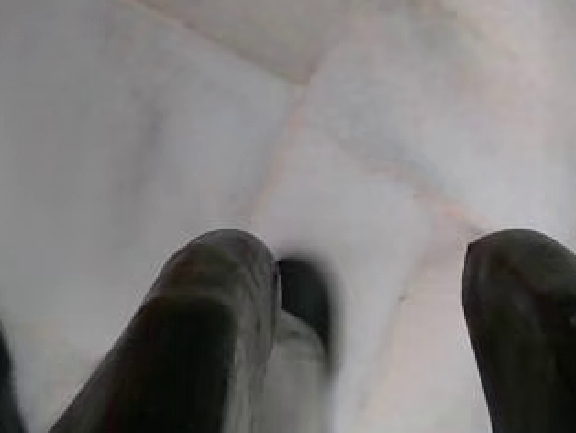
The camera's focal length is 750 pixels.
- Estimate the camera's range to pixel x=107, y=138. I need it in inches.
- 25 inches.
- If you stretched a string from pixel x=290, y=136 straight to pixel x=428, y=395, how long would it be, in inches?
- 10 inches.
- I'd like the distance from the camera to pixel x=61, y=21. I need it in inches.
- 25 inches.
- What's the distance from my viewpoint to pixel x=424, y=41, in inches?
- 25 inches.
